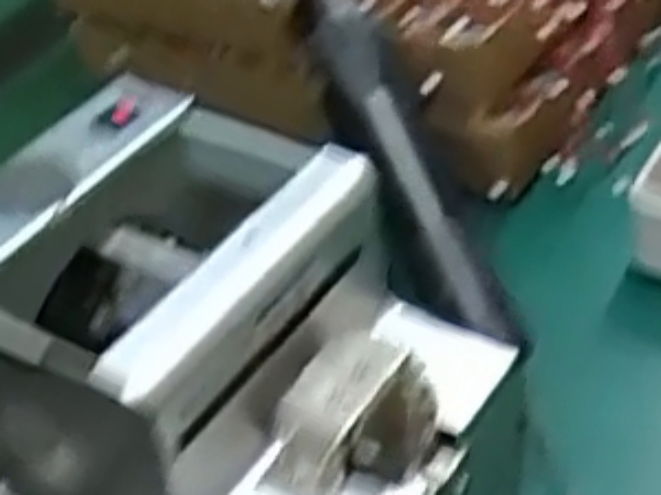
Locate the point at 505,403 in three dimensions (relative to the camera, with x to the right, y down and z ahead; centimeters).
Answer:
(6.9, 6.1, 52.4)

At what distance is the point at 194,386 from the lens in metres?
0.406

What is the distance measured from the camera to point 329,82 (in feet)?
1.927

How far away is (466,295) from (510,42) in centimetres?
13.9

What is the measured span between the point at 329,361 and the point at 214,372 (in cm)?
5.4

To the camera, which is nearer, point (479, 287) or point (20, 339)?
point (20, 339)

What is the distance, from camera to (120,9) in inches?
28.55

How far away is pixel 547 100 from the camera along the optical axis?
0.634 metres

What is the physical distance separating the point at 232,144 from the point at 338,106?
11.5 cm

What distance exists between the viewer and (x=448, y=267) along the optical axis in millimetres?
546

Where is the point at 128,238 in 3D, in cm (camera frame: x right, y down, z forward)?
(-6.9, -0.3, 45.9)

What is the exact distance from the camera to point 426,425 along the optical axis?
0.454 meters

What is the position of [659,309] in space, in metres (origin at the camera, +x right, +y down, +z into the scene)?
(0.149, 0.028, 0.593)

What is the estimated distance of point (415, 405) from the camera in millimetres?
452

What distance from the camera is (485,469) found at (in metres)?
0.516

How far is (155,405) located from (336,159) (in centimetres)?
11.1

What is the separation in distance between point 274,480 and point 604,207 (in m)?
0.253

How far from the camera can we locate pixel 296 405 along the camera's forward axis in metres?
0.438

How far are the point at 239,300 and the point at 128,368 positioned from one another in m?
0.044

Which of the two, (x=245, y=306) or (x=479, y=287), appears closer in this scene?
(x=245, y=306)
